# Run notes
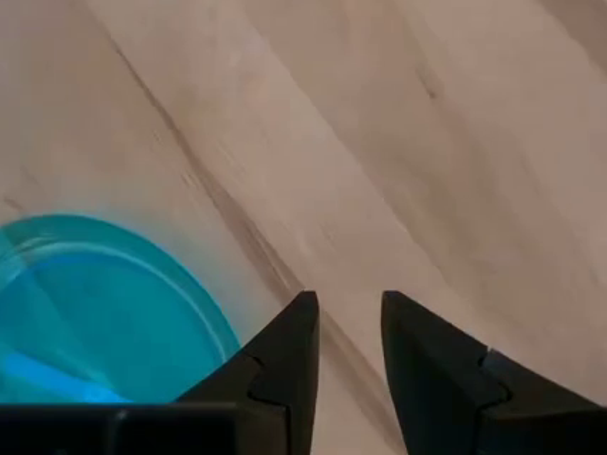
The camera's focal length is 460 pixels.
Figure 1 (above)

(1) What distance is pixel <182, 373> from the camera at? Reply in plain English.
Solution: Looking through the camera, pixel <182, 373> is about 184 millimetres away.
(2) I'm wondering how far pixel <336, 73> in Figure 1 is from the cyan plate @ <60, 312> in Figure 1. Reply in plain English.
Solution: The 3D distance between the cyan plate @ <60, 312> in Figure 1 and pixel <336, 73> in Figure 1 comes to 148 millimetres.
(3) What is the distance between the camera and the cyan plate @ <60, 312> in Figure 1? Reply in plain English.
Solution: In camera coordinates, the cyan plate @ <60, 312> in Figure 1 has a depth of 194 millimetres.
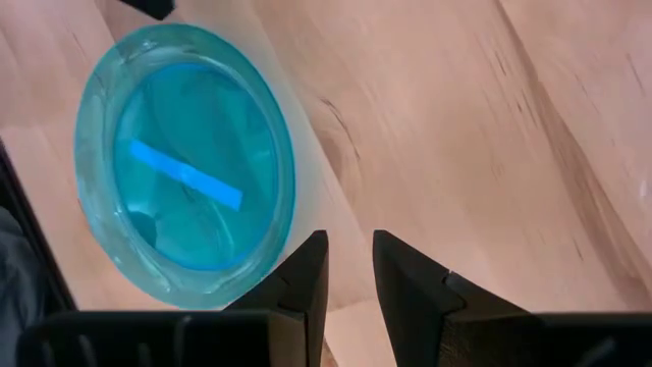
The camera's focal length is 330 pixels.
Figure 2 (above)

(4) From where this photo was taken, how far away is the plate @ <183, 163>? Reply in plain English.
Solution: Looking through the camera, the plate @ <183, 163> is about 189 millimetres away.
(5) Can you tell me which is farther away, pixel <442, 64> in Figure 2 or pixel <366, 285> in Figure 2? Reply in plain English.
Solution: In terms of distance to the camera, between pixel <442, 64> in Figure 2 and pixel <366, 285> in Figure 2 the larger belongs to pixel <366, 285> in Figure 2.
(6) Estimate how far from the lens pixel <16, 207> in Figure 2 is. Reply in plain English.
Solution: Along the camera's viewing axis, pixel <16, 207> in Figure 2 is 248 millimetres out.
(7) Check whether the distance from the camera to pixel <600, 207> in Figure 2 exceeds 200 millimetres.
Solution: no
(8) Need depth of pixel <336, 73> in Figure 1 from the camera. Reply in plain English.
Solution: The distance between the lens and pixel <336, 73> in Figure 1 is 161 millimetres.
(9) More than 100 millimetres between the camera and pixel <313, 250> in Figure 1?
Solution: yes
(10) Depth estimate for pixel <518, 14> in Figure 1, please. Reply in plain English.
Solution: From the lens, pixel <518, 14> in Figure 1 is about 146 millimetres away.
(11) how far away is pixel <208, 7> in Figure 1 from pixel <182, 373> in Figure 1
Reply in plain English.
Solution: Pixel <182, 373> in Figure 1 and pixel <208, 7> in Figure 1 sit about 140 millimetres from each other.
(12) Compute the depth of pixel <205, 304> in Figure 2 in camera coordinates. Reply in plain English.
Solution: Relative to the camera, pixel <205, 304> in Figure 2 sits at a depth of 197 millimetres.
